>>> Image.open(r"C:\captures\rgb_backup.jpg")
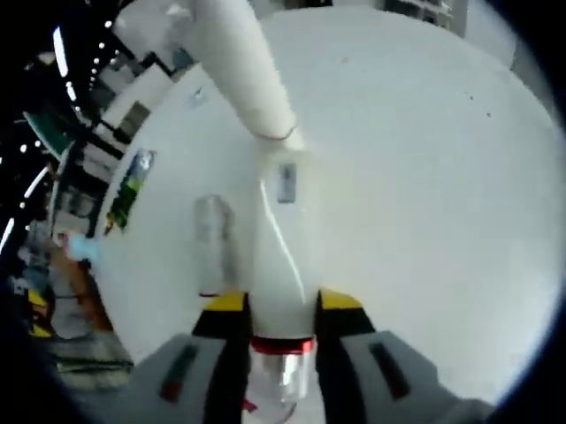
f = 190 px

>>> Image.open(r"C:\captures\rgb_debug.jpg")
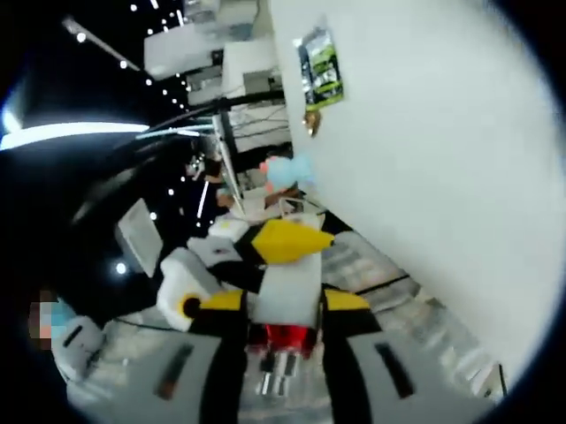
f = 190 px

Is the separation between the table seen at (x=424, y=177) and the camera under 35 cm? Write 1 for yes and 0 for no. 1
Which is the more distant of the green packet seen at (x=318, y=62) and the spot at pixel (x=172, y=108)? spot at pixel (x=172, y=108)
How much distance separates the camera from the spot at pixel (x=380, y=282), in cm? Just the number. 19
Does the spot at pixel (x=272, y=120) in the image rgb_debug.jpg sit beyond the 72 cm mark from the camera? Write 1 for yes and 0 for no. 1
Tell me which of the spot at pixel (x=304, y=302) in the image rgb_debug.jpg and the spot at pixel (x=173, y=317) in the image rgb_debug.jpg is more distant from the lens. spot at pixel (x=173, y=317) in the image rgb_debug.jpg
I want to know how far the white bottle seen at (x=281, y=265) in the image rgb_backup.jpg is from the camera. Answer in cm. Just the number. 10
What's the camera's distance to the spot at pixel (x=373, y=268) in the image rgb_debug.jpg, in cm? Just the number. 22
